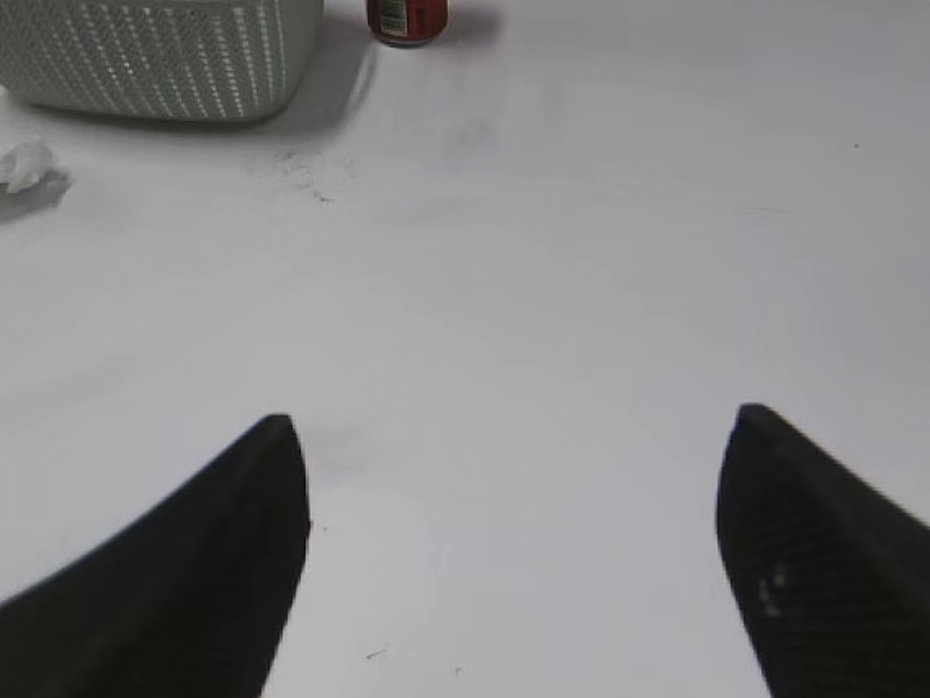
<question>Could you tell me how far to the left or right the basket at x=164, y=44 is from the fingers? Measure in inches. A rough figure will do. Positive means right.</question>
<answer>-7</answer>
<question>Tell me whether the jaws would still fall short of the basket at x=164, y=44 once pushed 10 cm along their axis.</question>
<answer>yes</answer>
